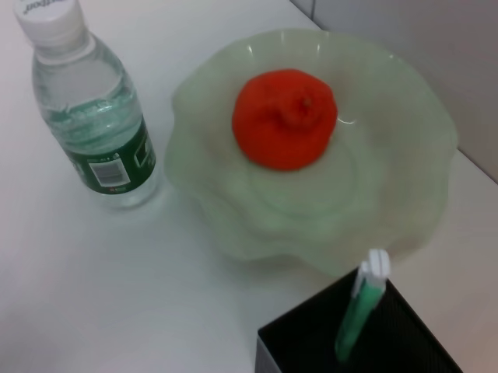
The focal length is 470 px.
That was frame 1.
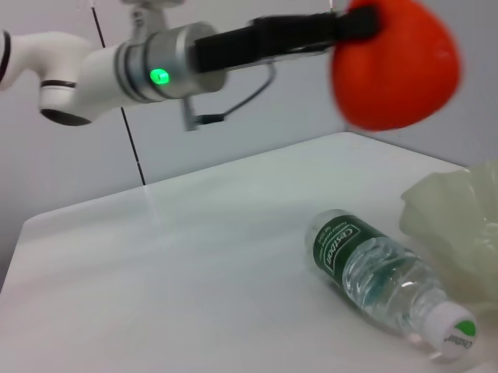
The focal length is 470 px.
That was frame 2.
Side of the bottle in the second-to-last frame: left.
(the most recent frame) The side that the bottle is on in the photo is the right.
